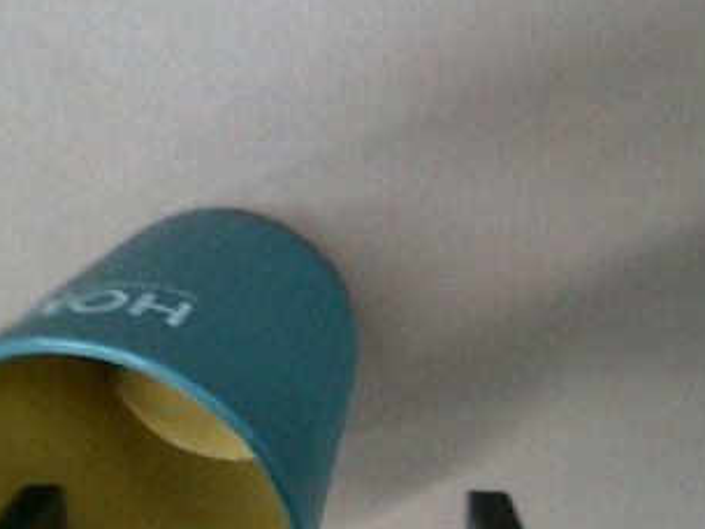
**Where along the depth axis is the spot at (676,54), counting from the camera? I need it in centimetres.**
21cm

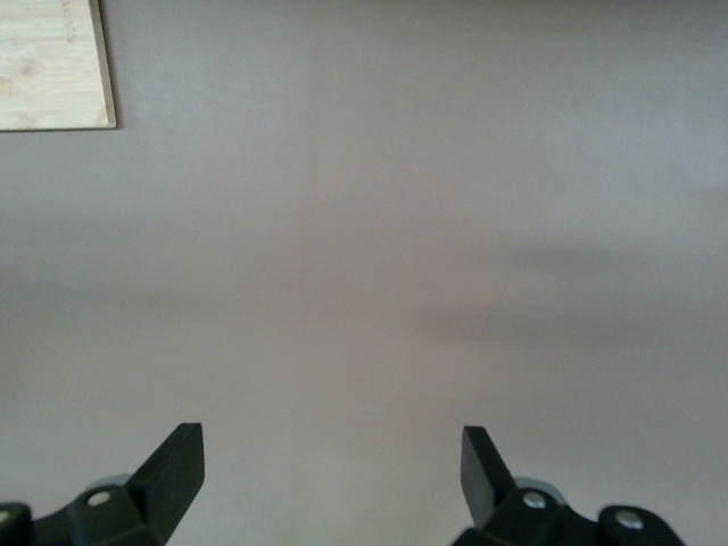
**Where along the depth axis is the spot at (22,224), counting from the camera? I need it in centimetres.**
55cm

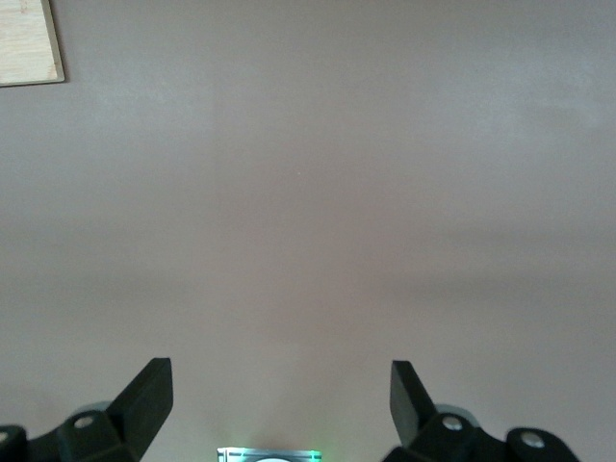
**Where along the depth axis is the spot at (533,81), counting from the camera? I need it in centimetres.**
54cm

